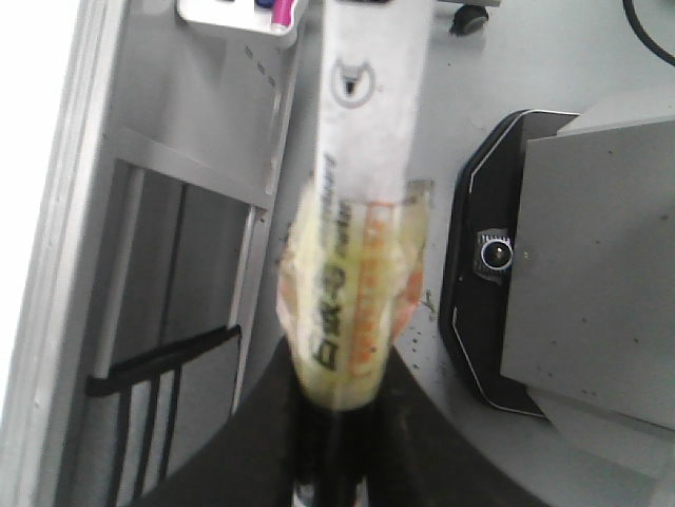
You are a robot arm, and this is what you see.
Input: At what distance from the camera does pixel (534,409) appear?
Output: Pixel (534,409) has a depth from the camera of 0.852 m.
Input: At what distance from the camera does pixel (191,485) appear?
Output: Pixel (191,485) has a depth from the camera of 0.063 m.
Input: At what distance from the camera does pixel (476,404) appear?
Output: Pixel (476,404) has a depth from the camera of 1.003 m.
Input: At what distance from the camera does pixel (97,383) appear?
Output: Pixel (97,383) has a depth from the camera of 0.346 m.
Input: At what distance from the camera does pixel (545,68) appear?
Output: Pixel (545,68) has a depth from the camera of 1.021 m.
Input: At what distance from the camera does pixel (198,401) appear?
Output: Pixel (198,401) has a depth from the camera of 0.505 m.
